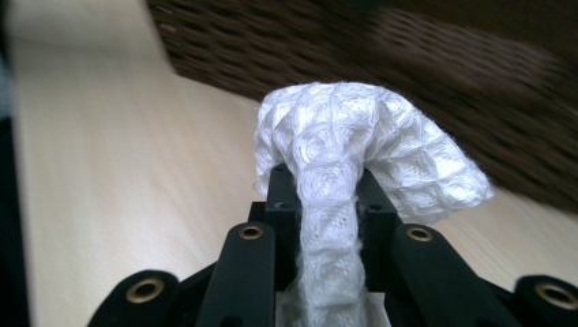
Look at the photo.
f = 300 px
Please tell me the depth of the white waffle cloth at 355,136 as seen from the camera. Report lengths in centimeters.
Around 8.4 cm.
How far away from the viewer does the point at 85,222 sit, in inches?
About 6.5 in from the camera.
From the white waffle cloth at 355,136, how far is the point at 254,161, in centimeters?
Just about 11.6 cm.
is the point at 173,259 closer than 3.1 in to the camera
no
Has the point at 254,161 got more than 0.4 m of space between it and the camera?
no
